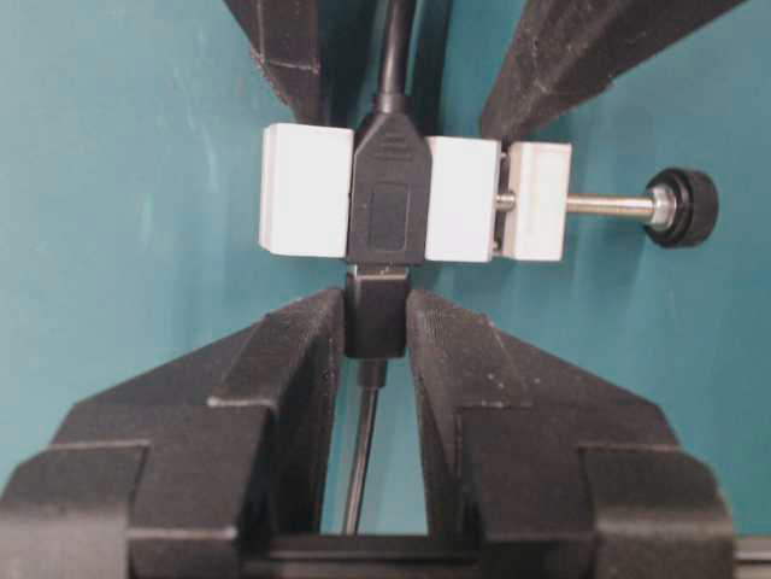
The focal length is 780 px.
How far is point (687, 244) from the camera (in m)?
0.171
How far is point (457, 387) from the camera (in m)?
0.095
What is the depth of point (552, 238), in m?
0.161
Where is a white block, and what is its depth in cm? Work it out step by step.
Location: (306, 159)
Opposite edges: (300, 255), (309, 126)
Apparent size = √((309 - 300)² + (255 - 126)²) = 129 px
Real size ≈ 2.6 cm
Depth = focal length · real size / apparent size = 780 · 2.6 / 129 = 15.7 cm
